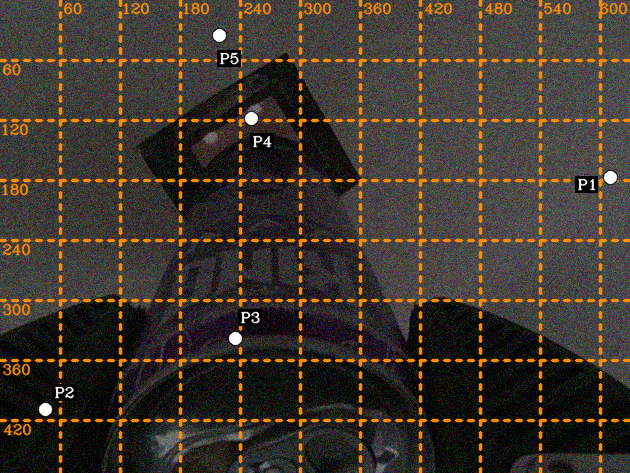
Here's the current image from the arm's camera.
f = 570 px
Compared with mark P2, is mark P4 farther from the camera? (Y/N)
Y

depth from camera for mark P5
0.220 m

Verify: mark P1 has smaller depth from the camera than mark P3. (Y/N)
N

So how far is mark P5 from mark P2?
0.170 m

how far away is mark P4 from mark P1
0.156 m

